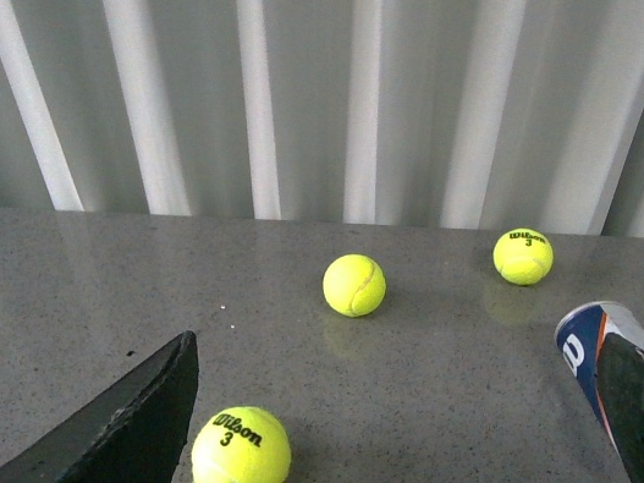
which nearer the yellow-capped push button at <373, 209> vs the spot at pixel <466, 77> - Not found.
the spot at pixel <237, 177> depth value - 28.2 inches.
